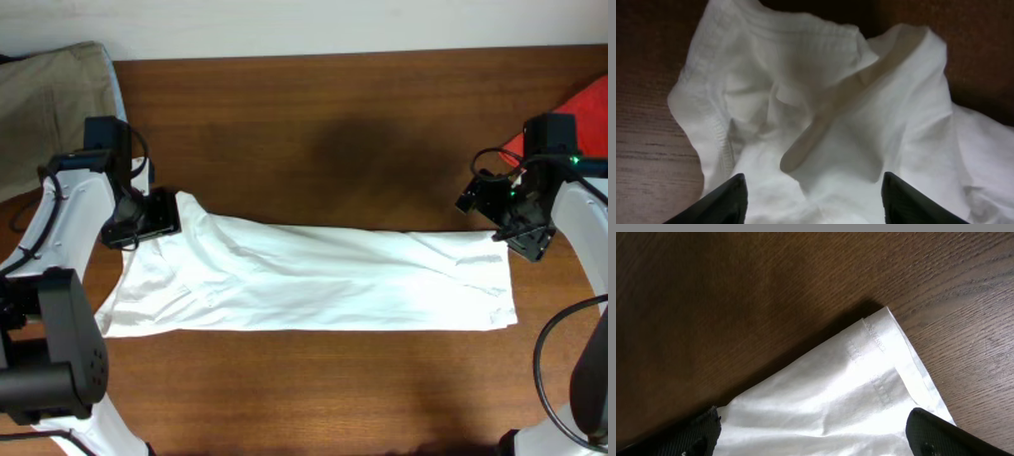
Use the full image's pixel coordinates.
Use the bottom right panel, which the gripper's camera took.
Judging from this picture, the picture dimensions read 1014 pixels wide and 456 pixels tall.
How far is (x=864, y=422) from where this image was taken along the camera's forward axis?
0.17 meters

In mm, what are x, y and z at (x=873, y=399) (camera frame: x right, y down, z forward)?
(49, 45, 161)

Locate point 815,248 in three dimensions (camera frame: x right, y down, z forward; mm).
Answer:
(2, -68, 143)

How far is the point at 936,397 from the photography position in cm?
15.5

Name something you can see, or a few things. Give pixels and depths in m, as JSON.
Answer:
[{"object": "white shirt", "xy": [846, 394], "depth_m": 0.164}, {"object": "wooden table", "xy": [741, 289], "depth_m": 0.166}]

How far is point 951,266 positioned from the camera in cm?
12.9

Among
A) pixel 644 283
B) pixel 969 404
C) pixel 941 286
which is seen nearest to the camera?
pixel 941 286

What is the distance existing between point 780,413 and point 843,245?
0.15 meters

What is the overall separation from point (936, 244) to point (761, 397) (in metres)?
0.17

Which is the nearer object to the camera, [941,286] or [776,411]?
[941,286]

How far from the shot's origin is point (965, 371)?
0.15 meters

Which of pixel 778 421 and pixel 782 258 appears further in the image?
pixel 778 421

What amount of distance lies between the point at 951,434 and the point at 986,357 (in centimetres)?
10.8

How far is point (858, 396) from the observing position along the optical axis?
0.16 m

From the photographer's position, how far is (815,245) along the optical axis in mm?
143

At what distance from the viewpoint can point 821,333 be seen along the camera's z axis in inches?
6.41

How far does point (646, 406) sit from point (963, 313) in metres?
0.34

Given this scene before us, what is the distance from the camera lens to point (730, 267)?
6.37 inches
